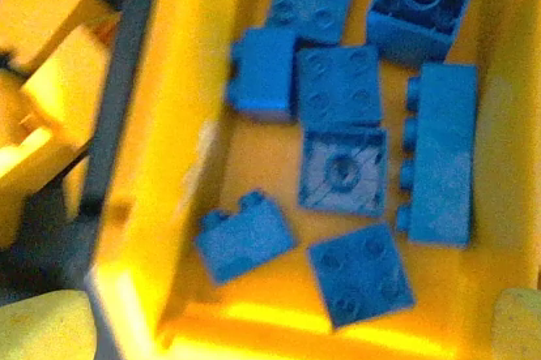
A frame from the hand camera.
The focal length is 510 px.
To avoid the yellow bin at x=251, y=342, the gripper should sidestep right.
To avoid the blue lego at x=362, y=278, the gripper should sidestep left.
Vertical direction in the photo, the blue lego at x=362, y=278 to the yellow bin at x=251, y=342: down.
